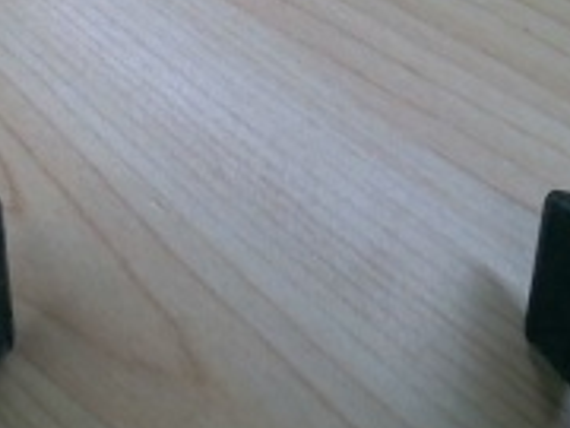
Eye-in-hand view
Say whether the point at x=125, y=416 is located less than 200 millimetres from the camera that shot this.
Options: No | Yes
Yes
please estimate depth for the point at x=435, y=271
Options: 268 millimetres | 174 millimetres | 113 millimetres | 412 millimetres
113 millimetres
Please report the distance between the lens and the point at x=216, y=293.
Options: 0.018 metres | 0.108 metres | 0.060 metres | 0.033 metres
0.108 metres
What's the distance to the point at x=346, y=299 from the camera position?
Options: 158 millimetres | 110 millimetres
110 millimetres
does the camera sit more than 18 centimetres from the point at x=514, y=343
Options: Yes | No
No
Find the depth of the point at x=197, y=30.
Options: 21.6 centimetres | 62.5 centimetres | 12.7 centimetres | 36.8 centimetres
12.7 centimetres
